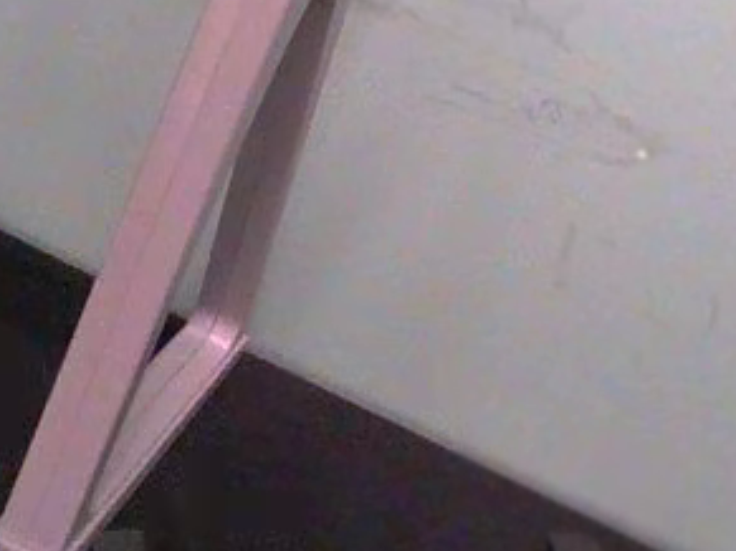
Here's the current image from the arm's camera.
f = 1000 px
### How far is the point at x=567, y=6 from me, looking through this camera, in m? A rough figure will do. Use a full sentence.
Looking through the camera, the point at x=567, y=6 is about 0.37 m away.

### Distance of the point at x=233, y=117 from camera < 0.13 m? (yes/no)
No

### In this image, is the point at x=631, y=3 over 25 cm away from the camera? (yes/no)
Yes

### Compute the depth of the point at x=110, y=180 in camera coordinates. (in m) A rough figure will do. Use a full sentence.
The point at x=110, y=180 lies at roughly 0.44 m from the camera.

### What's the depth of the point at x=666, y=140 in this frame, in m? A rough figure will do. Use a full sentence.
The depth of the point at x=666, y=140 is 0.39 m.

